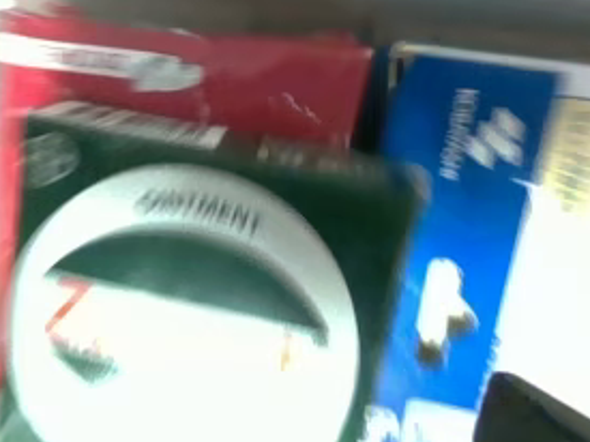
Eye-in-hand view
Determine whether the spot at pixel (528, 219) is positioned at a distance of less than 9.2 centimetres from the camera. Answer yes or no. no
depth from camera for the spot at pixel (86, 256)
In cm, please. 11.4 centimetres
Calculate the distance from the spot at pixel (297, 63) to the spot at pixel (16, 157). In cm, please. 5.6 centimetres
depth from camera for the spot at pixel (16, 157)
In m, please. 0.121 metres
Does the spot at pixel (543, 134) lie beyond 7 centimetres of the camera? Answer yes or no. yes
